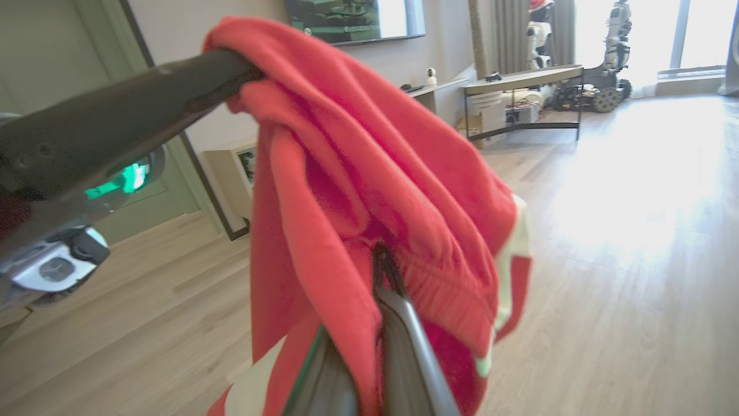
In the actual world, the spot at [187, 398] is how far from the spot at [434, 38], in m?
2.84 meters

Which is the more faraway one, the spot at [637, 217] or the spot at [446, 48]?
the spot at [446, 48]

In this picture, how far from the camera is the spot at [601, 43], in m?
2.45 meters

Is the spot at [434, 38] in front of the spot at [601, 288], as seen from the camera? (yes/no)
no

